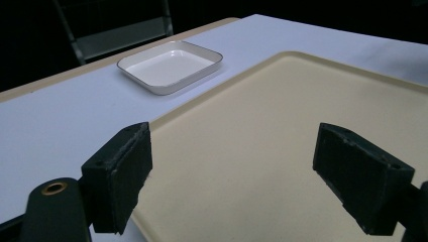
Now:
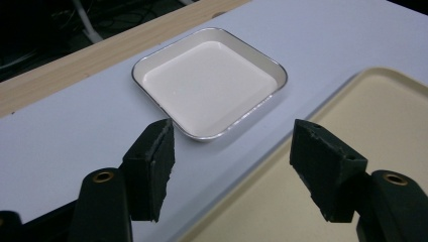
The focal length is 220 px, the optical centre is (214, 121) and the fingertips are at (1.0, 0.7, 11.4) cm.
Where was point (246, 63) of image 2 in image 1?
[198, 57]
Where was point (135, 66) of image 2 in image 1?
[119, 61]
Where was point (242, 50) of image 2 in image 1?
[195, 51]
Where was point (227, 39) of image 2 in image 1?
[186, 47]
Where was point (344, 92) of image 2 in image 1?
[261, 64]
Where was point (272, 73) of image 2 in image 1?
[213, 59]
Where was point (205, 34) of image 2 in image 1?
[170, 46]
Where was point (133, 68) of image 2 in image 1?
[118, 62]
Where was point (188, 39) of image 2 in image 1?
[158, 48]
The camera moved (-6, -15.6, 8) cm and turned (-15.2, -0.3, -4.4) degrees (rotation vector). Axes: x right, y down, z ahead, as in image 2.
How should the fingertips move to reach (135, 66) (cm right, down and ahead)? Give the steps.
In image 1: (119, 61)
Lens distortion: small
Corrected for the turn = (119, 61) rotated by (15.2, 0.3, 4.4) degrees = (117, -17)
Shift in y = -17 - 66 = -83 px
Pixels from centre = -17 - 121 = -138 px
Depth = (focal length * move down - pixels from centre * move ahead) / shift = (220 * (-15.6) - (-138) * 8) / (-83) = (-3432 - (-1104)) / (-83) = -2328 / (-83) = 28.0 cm
Right of the camera = (x - centre x) * depth / focal length = (135 - 214) * 28.0 / 220 = -10.1 cm
Down from the camera = (y - centre y) * depth / focal length = (66 - 121) * 28.0 / 220 = -7.0 cm
From the fingertips = (right, down, depth) - fingertips = (-10.1, -7.0, 28.0) - (1.0, 0.7, 11.4) = (-11.1, -7.7, 16.6) cm
Between the fingers? no
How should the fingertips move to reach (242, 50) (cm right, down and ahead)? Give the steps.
In image 1: (195, 51)
Lens distortion: small
Corrected for the turn = (195, 51) rotated by (15.2, 0.3, 4.4) degrees = (202, -22)
Shift in y = -22 - 50 = -72 px
Pixels from centre = -22 - 121 = -143 px
Depth = (focal length * move down - pixels from centre * move ahead) / shift = (220 * (-15.6) - (-143) * 8) / (-72) = (-3432 - (-1144)) / (-72) = -2288 / (-72) = 31.8 cm
Right of the camera: about 4.2 cm
Down from the camera: about -10.2 cm
From the fingertips = (right, down, depth) - fingertips = (4.2, -10.2, 31.8) - (1.0, 0.7, 11.4) = (3.2, -10.9, 20.4) cm
Between the fingers? no
